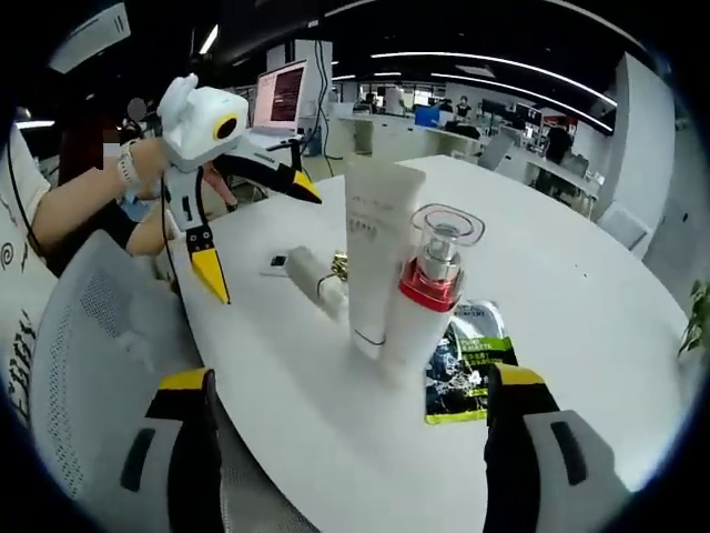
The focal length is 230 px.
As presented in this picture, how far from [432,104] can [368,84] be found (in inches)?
58.05

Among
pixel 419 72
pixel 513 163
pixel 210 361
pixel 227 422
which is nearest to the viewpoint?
pixel 227 422

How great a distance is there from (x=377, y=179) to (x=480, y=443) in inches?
9.45

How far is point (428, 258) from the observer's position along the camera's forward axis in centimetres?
12.5

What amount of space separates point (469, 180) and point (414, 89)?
16.474 ft

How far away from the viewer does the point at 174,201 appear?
15.9 cm

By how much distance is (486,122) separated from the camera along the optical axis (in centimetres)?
352.6

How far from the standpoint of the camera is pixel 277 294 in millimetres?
302

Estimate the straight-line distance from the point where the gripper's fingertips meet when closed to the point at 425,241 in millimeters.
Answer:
76

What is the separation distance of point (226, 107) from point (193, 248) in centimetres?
12.1

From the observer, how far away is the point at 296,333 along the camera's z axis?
0.255 meters

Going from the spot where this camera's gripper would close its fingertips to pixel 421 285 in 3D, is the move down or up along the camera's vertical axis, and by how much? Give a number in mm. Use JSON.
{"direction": "up", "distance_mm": 44}

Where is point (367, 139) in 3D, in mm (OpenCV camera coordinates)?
(255, -2026, 3336)

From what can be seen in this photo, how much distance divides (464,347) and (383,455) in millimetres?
145

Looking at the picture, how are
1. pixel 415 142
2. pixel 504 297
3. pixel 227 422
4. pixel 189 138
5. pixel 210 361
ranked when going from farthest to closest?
pixel 415 142, pixel 504 297, pixel 210 361, pixel 227 422, pixel 189 138

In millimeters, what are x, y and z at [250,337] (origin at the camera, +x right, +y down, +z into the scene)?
(-118, 82, 248)

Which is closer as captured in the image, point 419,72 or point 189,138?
point 189,138

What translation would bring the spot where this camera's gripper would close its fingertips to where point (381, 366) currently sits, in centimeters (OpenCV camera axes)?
(1.8, 4.5, 9.2)

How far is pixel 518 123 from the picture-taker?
2.956 m

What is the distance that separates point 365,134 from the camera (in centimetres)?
329.5

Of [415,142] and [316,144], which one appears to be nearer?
[415,142]

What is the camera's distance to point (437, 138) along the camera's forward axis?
2.301 meters

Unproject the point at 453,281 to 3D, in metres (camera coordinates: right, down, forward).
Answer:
(0.059, 0.008, 0.127)

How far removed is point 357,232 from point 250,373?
182 mm

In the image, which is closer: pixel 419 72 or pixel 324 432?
pixel 324 432

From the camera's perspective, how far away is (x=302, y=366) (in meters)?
0.222

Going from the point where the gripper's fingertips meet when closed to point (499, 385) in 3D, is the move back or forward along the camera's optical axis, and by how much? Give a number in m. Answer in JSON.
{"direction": "back", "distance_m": 0.052}
